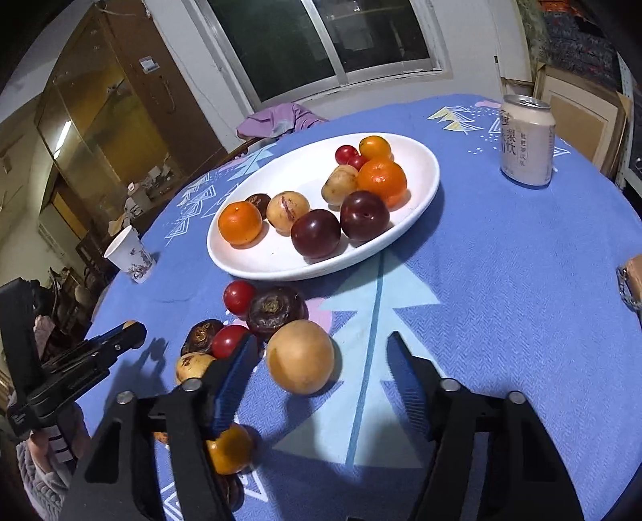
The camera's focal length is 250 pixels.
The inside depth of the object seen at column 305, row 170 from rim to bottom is 31 mm.
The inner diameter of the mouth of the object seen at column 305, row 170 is 248 mm.
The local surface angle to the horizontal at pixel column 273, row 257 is 6 deg.
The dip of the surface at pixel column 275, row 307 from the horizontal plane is 6 deg.
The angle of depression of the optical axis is 42 deg.
